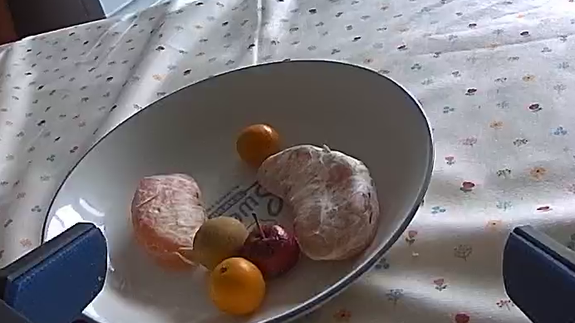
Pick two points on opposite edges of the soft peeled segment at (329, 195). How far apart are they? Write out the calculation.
Physical span ≈ 4.2 cm
Endpoints: (293, 218), (368, 171)
Span in the image = √((368 - 293)² + (218 - 171)²) = 89 px
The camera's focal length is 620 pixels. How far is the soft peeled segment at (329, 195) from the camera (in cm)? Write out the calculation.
Distance from the camera = focal length × physical span / span in the image = 620 × 4.2 / 89 = 29.3 cm
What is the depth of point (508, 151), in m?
0.315
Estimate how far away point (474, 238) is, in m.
0.268
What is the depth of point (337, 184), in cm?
29.3
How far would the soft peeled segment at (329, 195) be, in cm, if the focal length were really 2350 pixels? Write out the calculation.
Distance from the camera = focal length × physical span / span in the image = 2350 × 4.2 / 89 = 110.9 cm
